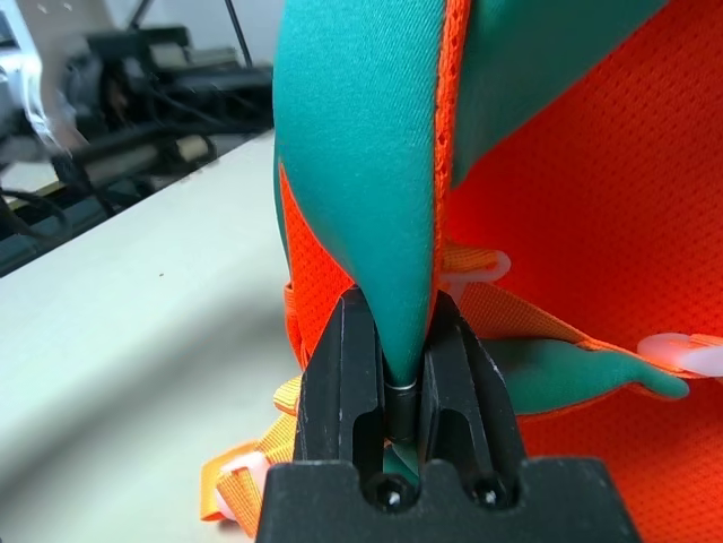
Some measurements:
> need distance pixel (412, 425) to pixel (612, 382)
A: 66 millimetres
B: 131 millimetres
A
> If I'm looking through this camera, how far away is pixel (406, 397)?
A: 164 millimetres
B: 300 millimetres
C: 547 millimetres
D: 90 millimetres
D
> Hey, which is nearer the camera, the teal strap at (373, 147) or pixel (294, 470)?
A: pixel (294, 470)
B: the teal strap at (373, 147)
A
